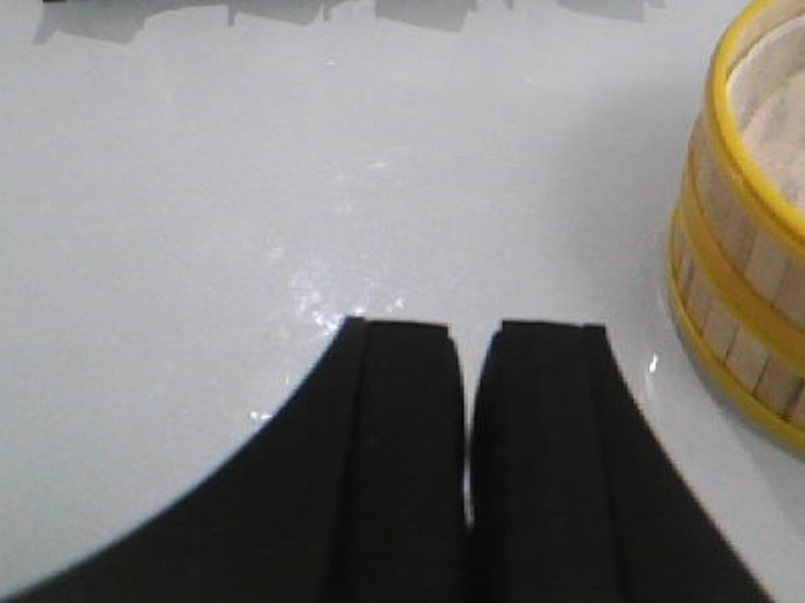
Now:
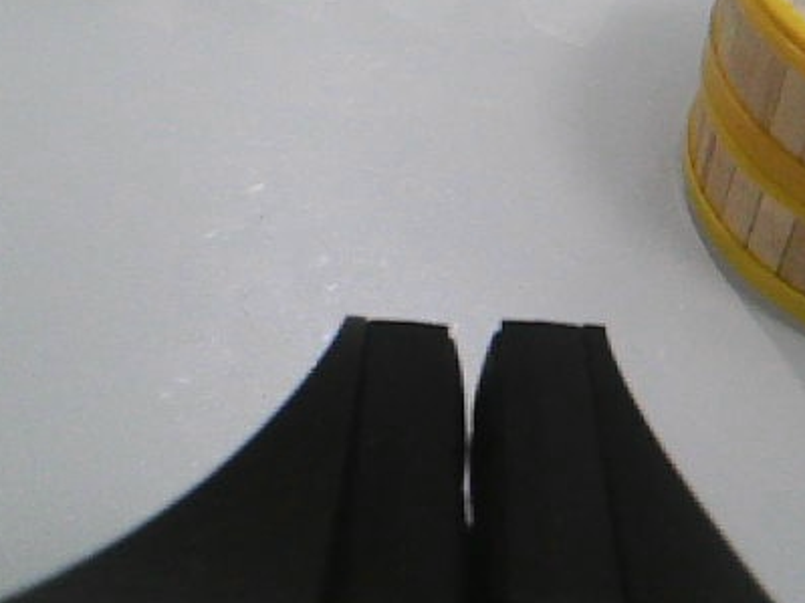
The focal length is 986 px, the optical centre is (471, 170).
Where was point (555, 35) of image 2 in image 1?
[543, 127]
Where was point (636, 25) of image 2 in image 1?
[621, 114]
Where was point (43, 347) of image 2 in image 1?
[67, 481]
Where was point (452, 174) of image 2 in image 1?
[447, 284]
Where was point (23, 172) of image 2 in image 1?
[38, 292]
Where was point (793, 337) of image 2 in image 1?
[770, 454]
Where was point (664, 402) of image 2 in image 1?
hidden
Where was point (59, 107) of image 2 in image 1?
[69, 220]
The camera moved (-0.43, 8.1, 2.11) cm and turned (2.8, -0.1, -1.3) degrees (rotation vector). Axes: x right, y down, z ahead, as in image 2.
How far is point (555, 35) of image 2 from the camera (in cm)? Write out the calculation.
Same point in image 1: (543, 127)
Lens distortion: small
With the camera's turn undone = (543, 127) rotated by (-2.8, 0.1, 1.3) degrees = (545, 177)
Disparity in y = 177 - 35 = 142 px
Pixels from centre = 177 - 170 = 7 px
Depth = (focal length * move down - pixels from centre * move ahead) / disparity = (986 * 8.1 - 7 * 2.11) / 142 = (7986.6 - 14.77) / 142 = 7971.83 / 142 = 56.1 cm
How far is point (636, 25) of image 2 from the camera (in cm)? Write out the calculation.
Same point in image 1: (621, 114)
Lens distortion: small
With the camera's turn undone = (621, 114) rotated by (-2.8, 0.1, 1.3) degrees = (623, 166)
Disparity in y = 166 - 25 = 141 px
Pixels from centre = 166 - 170 = -4 px
Depth = (focal length * move down - pixels from centre * move ahead) / disparity = (986 * 8.1 - (-4) * 2.11) / 141 = (7986.6 - (-8.44)) / 141 = 7995.04 / 141 = 56.7 cm
